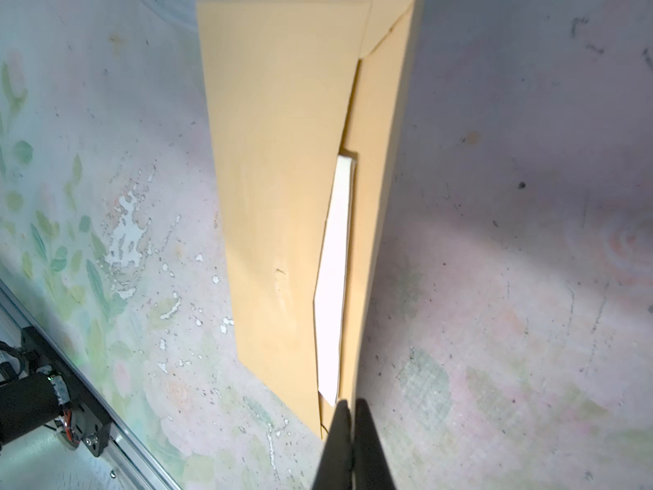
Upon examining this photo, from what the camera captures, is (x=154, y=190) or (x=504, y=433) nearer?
(x=504, y=433)

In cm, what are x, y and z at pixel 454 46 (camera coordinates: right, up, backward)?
(6.4, 9.2, -13.6)

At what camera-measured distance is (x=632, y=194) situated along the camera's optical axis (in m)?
0.109

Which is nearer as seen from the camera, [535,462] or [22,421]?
[535,462]

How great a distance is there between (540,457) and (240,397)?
22.0cm

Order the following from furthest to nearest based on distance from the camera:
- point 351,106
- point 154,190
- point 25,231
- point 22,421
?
point 25,231 → point 22,421 → point 154,190 → point 351,106

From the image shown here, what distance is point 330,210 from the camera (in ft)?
0.368

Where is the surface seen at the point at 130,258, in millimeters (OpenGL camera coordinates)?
(-193, -14, -292)

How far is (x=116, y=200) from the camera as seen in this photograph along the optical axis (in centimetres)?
29.0

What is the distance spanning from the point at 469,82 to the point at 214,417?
1.044ft

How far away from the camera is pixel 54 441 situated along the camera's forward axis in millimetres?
457

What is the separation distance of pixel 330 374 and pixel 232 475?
0.216 metres

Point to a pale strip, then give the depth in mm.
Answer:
(334, 276), 119 mm

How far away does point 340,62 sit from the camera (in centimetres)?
9.4

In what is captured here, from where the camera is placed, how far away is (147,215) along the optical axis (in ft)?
0.885

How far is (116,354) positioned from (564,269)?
42.7cm

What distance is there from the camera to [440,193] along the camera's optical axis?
146 millimetres

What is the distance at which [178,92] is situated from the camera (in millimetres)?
229
